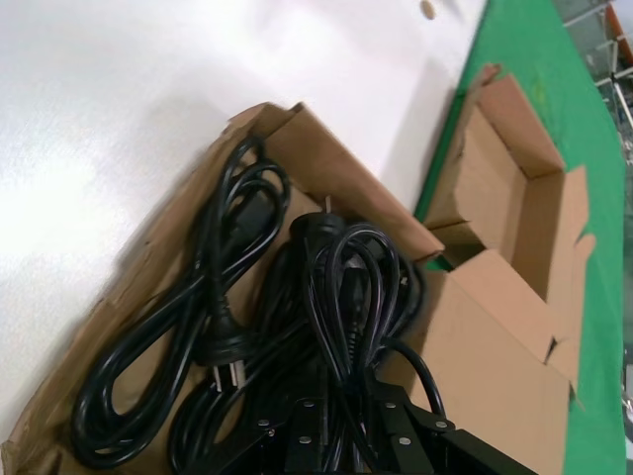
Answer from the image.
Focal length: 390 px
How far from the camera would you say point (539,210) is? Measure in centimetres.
53.1 centimetres.
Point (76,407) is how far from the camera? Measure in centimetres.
17.5 centimetres.
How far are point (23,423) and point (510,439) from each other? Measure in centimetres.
36.8 centimetres.
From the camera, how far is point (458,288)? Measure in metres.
0.341 metres.
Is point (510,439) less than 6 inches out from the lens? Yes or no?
No.
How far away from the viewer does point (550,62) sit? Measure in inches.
28.6 inches.
